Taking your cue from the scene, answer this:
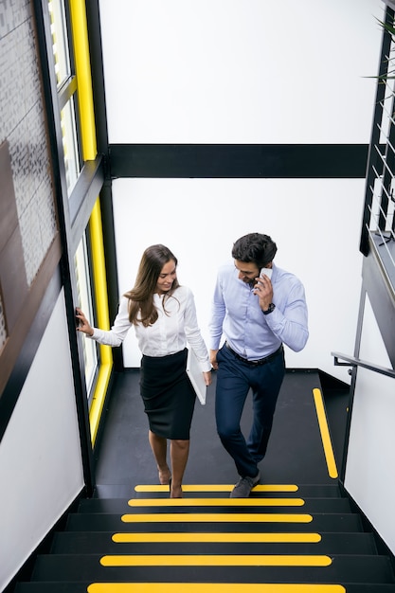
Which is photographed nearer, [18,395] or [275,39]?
[18,395]

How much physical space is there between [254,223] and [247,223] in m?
0.05

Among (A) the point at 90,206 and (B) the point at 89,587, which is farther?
(A) the point at 90,206

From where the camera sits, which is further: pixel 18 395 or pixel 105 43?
pixel 105 43

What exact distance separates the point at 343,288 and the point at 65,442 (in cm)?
288

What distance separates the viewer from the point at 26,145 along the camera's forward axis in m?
2.83

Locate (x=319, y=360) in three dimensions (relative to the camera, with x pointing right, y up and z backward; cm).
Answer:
(105, -55, -610)

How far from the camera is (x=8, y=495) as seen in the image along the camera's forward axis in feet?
8.95

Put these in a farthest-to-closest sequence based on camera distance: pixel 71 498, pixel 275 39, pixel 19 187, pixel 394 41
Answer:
1. pixel 275 39
2. pixel 71 498
3. pixel 394 41
4. pixel 19 187

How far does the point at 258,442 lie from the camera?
15.1ft

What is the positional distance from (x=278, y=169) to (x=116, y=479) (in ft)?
8.44

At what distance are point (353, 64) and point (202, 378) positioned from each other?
99.9 inches

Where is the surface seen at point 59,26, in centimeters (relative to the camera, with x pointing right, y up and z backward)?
(-89, 175, -459)

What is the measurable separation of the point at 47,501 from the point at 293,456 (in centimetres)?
222

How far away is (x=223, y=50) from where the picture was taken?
5078 mm

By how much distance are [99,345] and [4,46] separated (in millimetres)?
3624

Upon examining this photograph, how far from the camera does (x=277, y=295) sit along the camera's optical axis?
395cm

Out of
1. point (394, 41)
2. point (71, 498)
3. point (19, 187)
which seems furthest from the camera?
point (71, 498)

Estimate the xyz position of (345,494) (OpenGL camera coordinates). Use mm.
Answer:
(921, -1232, -4434)

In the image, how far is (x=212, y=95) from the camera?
5207 millimetres

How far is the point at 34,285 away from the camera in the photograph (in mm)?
2941

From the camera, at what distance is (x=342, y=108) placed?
5.22 metres

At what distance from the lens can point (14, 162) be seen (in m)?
2.62
